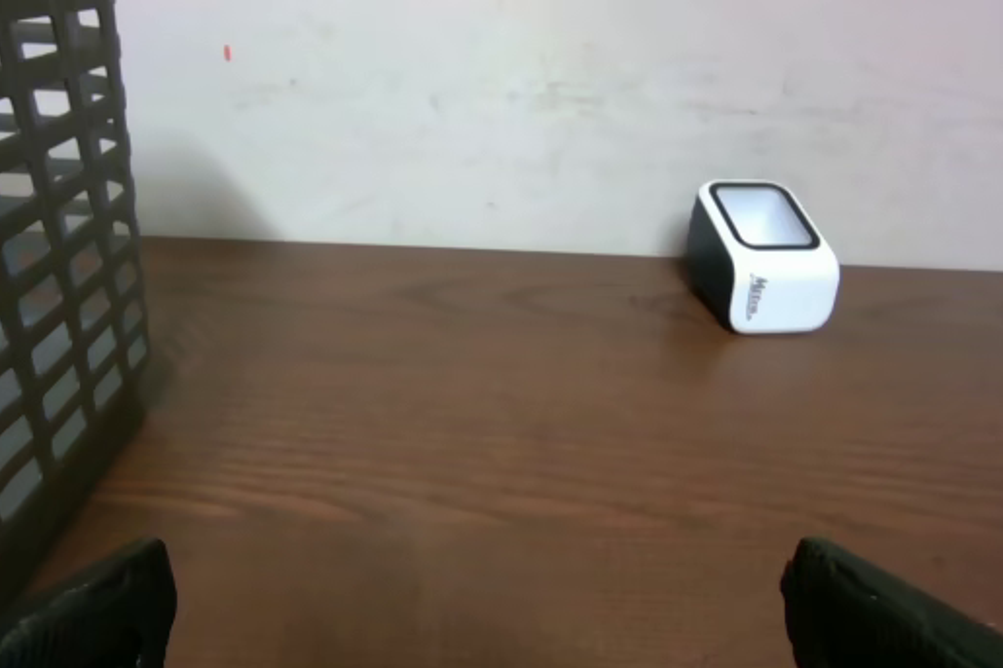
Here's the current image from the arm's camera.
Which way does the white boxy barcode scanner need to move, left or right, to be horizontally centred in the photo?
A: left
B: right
A
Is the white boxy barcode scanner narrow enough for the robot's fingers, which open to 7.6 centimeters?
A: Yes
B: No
B
